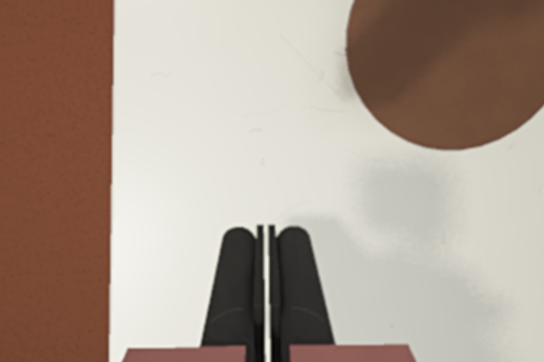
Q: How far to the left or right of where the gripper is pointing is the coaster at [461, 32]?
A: right by 9 cm
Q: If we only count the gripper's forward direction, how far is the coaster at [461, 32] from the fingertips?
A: 7 cm
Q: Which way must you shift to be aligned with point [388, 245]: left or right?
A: right
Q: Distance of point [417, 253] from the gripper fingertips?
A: 11 cm
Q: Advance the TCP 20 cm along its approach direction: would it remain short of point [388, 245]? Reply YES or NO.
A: NO
